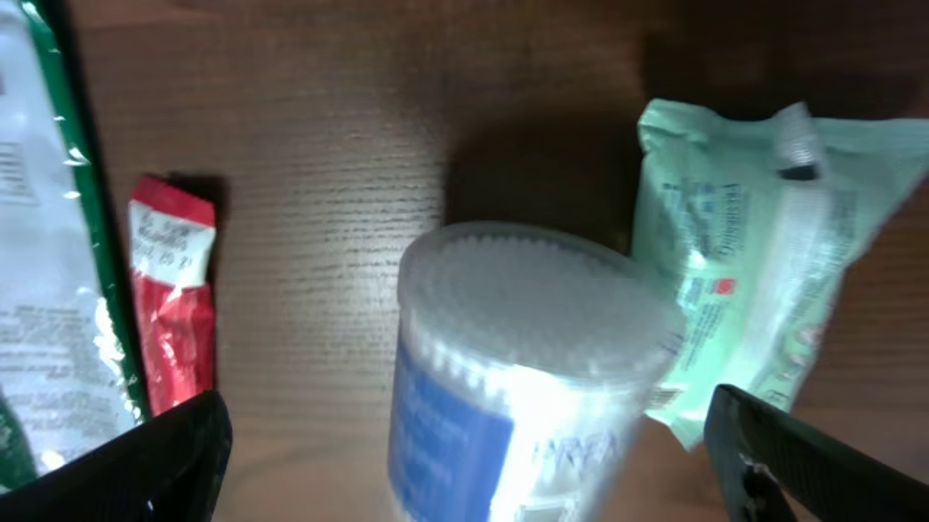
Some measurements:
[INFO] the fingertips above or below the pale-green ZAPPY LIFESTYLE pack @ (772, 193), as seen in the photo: below
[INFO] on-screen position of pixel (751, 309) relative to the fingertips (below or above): above
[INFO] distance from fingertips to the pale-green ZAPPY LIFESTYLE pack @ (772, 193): 4 inches
